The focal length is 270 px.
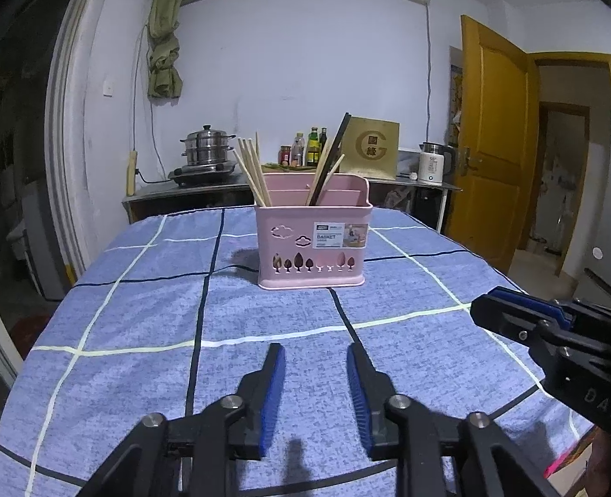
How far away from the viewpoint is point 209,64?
1352 mm

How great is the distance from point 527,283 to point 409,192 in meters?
1.529

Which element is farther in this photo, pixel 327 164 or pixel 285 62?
pixel 285 62

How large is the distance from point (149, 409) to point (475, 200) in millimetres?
1846

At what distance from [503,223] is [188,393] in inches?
83.50

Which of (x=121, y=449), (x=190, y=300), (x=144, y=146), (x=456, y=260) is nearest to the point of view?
(x=121, y=449)

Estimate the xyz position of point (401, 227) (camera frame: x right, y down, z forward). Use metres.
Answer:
(0.228, -0.053, 0.607)

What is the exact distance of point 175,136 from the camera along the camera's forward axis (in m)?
1.500

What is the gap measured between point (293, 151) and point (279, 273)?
142.6 centimetres

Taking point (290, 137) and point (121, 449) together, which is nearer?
point (121, 449)

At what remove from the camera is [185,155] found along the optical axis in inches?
51.95

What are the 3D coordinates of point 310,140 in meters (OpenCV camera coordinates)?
(0.023, -0.682, 1.593)

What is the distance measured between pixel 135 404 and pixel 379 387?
210 mm

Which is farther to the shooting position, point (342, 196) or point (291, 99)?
point (291, 99)

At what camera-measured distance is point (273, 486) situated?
12.0cm

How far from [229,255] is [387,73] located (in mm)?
1728

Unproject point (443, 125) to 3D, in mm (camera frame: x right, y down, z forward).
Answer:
(993, -940, 1631)

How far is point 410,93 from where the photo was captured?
1533 millimetres

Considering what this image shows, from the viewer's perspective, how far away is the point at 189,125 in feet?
4.897

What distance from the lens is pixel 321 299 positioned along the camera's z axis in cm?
32.2

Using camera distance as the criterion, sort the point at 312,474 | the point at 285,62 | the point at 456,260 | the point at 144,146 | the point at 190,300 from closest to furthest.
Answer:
the point at 312,474, the point at 190,300, the point at 456,260, the point at 144,146, the point at 285,62

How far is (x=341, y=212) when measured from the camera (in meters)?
0.320

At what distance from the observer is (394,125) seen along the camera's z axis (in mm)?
1197
